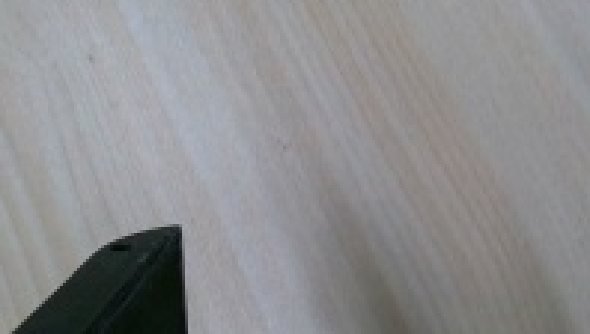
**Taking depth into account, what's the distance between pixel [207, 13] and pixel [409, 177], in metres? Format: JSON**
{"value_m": 0.061}

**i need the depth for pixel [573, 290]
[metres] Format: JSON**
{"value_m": 0.128}

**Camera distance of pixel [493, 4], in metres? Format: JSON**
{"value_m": 0.140}

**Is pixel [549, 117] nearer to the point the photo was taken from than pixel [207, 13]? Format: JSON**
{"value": true}

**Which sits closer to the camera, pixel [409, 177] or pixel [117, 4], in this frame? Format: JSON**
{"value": "pixel [409, 177]"}

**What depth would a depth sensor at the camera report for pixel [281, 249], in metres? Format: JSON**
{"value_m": 0.144}

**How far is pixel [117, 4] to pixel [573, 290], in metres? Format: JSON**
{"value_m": 0.124}

